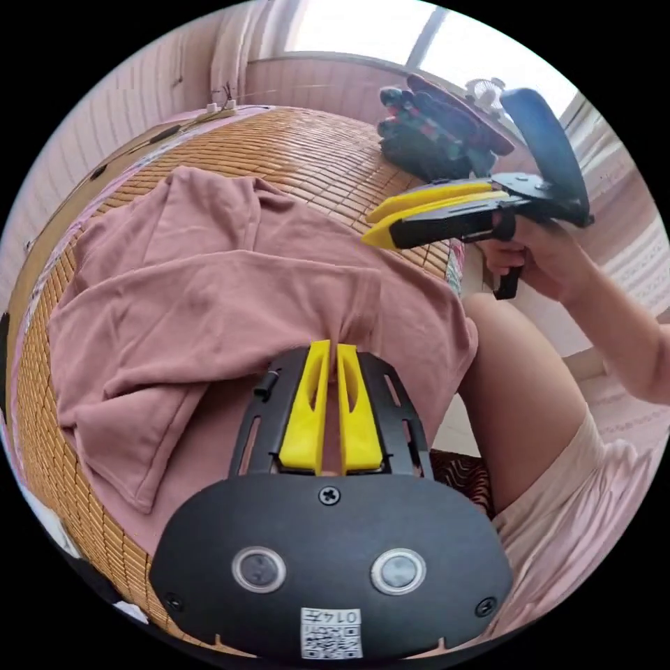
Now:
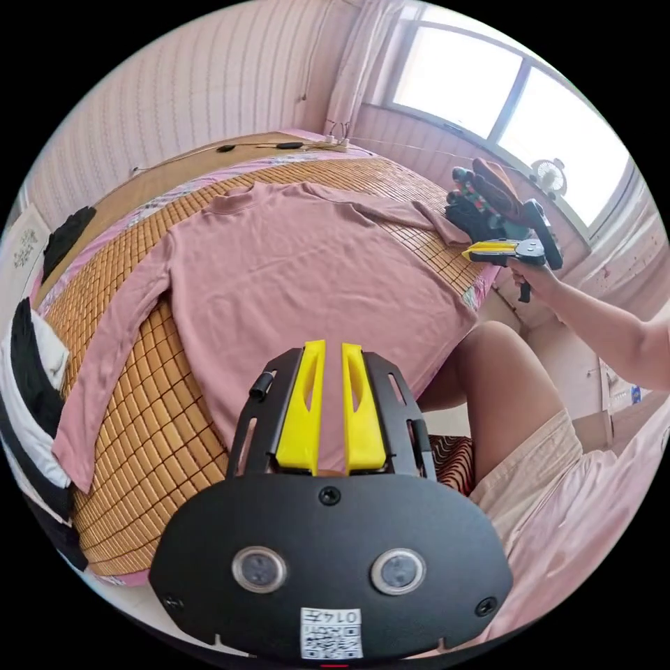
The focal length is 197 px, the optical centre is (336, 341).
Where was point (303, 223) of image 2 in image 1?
[177, 237]
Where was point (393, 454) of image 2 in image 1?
on the gripper
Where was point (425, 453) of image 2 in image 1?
on the gripper
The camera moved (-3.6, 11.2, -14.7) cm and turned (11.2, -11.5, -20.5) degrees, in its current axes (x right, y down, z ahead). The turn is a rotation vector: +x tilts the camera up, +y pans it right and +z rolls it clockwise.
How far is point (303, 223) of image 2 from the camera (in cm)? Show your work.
Same point in image 1: (177, 237)
Lens distortion: too large to triangulate
Depth ≈ 38.8 cm
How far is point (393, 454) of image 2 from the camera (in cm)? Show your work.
Same point in image 1: it moves with the camera, so can't triangulate
Depth ≈ 6.2 cm
